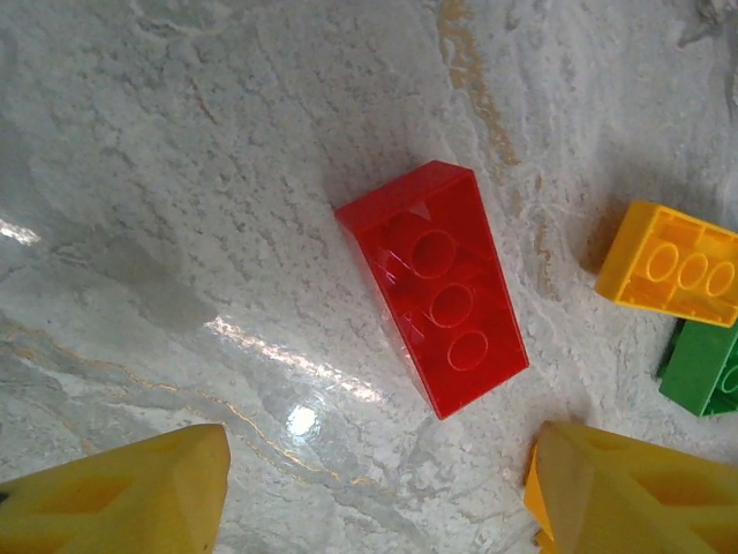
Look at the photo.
> Picture this frame reflected across its horizontal center line. On which side of the orange brick seen at [669, 263], left or right, does the long red brick seen at [432, 302] land?
left
> Would a person facing the camera see the long red brick seen at [432, 302] to the right of the orange brick seen at [669, 263]?
yes
